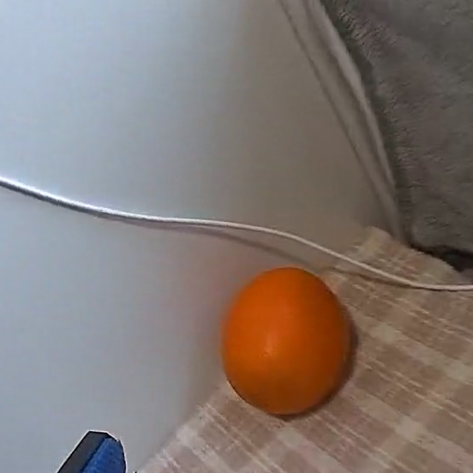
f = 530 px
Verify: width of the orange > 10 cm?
No
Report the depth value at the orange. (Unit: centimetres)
~26.1 cm
